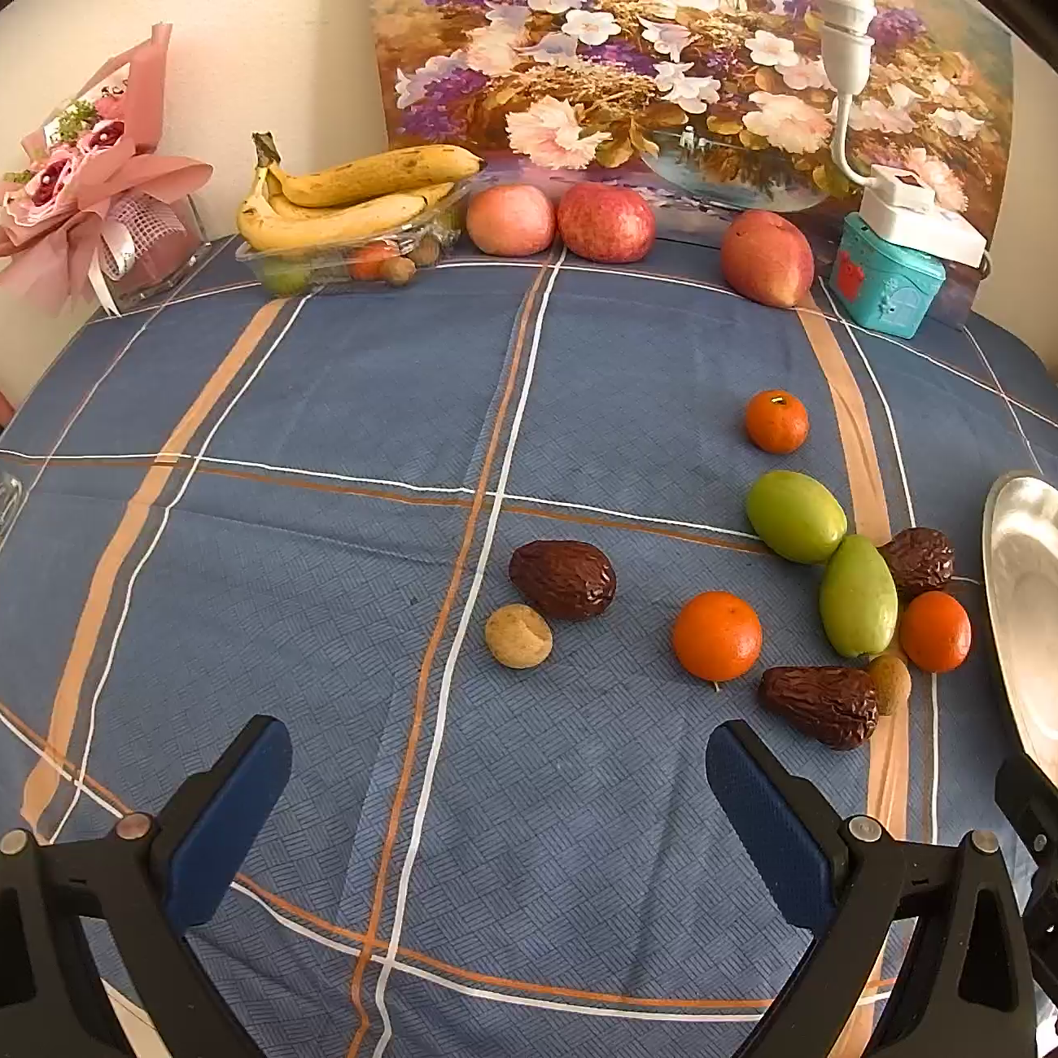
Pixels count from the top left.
The horizontal direction the small orange fruit near (777,417) must move in the image to reach the dark brown wrinkled fruit near (565,578) is left.
Which way the small tan round fruit near (519,637) moves to reach the small orange fruit near (777,417), left or right in the image: right.
The way the dark brown wrinkled fruit near (565,578) must go, vertically in the frame, to land at the small orange fruit near (777,417) is up.
In image terms, the vertical direction the small orange fruit near (777,417) must move to reach the small tan round fruit near (519,637) is down.
